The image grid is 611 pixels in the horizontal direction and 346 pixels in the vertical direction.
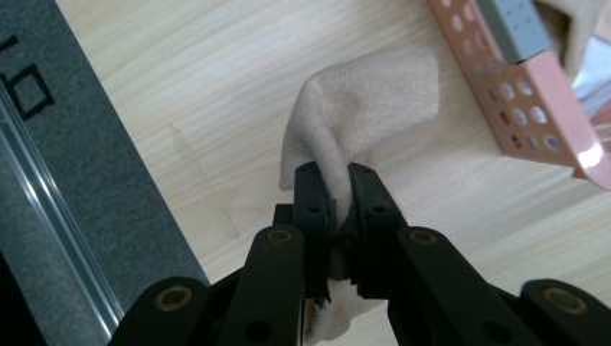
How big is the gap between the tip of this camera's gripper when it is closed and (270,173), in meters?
0.107

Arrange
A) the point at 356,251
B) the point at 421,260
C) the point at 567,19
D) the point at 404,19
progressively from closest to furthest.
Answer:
1. the point at 421,260
2. the point at 356,251
3. the point at 567,19
4. the point at 404,19

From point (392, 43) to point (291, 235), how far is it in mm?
170

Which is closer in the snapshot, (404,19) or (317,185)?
(317,185)

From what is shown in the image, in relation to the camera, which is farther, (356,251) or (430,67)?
(430,67)

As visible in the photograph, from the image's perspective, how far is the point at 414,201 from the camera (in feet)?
0.690

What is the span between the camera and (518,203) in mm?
206

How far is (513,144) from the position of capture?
18.2cm

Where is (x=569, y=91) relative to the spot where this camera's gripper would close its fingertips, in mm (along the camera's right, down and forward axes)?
(91, -39, 4)

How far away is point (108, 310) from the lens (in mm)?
944

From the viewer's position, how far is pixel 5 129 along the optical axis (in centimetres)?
90.0

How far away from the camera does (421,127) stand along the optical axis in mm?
204

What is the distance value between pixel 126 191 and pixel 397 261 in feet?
3.229

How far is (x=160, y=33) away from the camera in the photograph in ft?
0.684

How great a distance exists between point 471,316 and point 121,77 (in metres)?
0.241

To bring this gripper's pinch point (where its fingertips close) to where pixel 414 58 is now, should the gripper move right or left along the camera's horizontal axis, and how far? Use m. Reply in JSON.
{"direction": "right", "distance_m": 0.030}

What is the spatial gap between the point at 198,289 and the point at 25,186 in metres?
1.176

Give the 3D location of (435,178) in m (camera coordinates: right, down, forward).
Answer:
(0.087, 0.003, 0.207)

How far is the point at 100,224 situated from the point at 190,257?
0.287 meters

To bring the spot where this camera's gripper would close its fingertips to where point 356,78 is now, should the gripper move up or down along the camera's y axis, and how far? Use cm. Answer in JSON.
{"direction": "up", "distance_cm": 4.1}

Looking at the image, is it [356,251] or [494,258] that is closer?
[356,251]

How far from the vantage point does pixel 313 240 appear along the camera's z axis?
81 millimetres

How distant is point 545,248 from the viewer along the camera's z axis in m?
0.207

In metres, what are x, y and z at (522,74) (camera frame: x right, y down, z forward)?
(0.086, -0.039, 0.122)

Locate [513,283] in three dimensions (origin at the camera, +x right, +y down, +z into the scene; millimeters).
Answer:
(142, 75, 211)

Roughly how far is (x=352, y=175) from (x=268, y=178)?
11.4 cm

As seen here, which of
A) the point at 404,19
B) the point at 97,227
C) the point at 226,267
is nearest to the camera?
the point at 404,19
